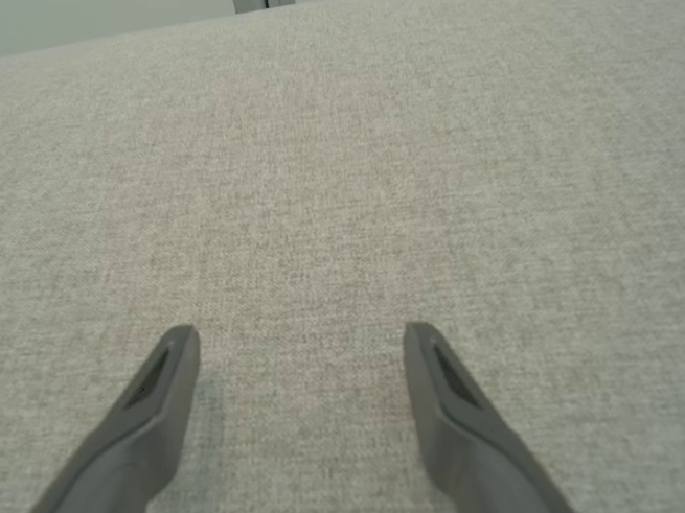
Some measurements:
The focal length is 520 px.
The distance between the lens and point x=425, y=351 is 96 millimeters.
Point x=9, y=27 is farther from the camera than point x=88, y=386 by 503 millimeters.
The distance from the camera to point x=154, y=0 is 613 millimeters.
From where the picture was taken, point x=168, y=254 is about 137 millimeters away.
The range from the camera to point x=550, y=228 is 135 millimeters.
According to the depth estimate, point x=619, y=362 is 108 millimeters from the camera.
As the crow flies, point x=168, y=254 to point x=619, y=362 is 109 millimeters.
